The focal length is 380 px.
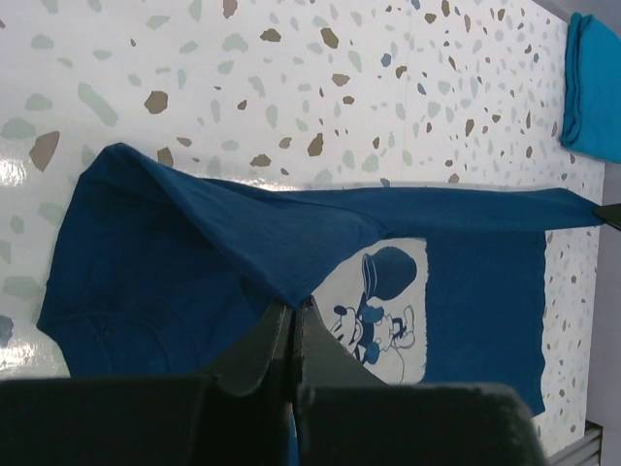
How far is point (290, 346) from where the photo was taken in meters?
0.094

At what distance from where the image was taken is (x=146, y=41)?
27.0cm

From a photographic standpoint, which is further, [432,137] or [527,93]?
[527,93]

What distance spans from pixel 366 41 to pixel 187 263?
0.902 ft

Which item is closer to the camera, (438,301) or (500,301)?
(438,301)

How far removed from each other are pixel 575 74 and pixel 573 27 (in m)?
0.071

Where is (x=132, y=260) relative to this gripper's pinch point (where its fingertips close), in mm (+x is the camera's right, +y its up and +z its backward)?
(-125, 7, -123)

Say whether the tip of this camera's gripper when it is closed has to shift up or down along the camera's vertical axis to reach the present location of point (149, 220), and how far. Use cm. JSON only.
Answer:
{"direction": "up", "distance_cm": 3.5}

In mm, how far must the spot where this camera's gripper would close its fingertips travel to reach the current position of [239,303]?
169

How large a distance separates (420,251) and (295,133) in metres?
0.200

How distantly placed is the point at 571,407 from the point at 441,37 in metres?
0.660

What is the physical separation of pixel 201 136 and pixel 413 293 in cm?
28.2

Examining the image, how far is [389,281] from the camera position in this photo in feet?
1.346

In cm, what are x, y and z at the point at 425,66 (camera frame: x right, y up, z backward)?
(12.2, 19.0, -42.1)

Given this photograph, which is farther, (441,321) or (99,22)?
(441,321)

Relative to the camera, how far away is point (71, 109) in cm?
24.8

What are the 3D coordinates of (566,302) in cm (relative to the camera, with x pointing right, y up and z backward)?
(42.1, -11.2, -63.2)

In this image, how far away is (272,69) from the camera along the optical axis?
32.3cm

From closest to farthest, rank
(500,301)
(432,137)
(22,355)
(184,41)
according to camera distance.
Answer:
(22,355) < (184,41) < (432,137) < (500,301)

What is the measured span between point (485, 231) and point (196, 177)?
0.362 metres

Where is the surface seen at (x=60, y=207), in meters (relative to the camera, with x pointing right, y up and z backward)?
(-0.170, 0.019, -0.249)

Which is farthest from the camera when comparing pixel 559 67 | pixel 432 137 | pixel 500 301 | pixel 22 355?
pixel 559 67

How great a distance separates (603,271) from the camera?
2.294 ft

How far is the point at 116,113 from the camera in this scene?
10.35 inches

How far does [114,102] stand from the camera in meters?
0.261

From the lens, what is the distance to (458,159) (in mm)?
460

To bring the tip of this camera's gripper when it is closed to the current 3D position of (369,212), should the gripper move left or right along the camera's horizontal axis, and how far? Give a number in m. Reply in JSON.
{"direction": "right", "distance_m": 0.060}
